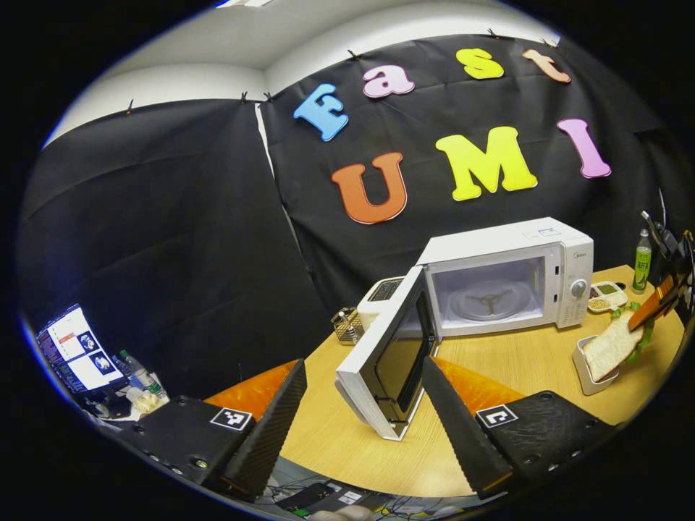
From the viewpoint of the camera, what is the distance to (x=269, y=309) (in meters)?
0.887

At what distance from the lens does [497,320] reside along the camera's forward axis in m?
0.461

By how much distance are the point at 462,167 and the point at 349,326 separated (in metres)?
0.734

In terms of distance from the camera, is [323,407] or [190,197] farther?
[190,197]

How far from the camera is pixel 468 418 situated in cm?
6.3

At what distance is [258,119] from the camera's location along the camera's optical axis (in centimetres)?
90.8

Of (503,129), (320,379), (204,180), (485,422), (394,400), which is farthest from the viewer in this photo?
(204,180)

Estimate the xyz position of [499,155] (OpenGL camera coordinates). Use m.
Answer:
(0.539, 0.443, -0.625)

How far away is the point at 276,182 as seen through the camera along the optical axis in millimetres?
968

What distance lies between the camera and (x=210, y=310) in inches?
28.93

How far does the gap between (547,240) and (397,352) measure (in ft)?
1.331

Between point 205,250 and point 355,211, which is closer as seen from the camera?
point 205,250

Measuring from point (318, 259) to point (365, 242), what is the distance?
24.0 cm

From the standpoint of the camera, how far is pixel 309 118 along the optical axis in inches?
33.92

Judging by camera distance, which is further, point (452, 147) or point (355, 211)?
point (355, 211)

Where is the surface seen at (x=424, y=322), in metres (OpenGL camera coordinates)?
(0.158, -0.146, -0.444)

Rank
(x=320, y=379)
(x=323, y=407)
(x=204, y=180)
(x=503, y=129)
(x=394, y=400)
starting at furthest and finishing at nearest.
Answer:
(x=204, y=180) > (x=503, y=129) > (x=320, y=379) > (x=323, y=407) > (x=394, y=400)

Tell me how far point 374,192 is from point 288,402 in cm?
87.3

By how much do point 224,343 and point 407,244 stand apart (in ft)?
2.760

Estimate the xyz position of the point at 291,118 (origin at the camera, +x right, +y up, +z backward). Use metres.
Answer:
(-0.286, 0.773, -0.893)

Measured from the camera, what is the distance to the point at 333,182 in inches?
36.32

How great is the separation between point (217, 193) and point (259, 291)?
47.7 cm

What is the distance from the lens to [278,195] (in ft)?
3.141
